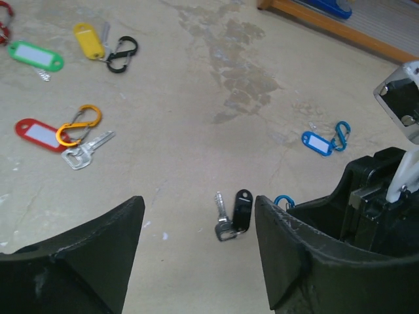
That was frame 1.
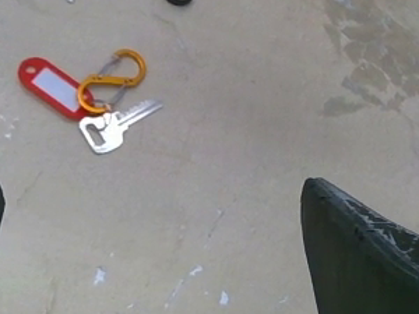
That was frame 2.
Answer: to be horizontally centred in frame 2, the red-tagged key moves right.
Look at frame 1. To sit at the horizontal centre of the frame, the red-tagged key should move right.
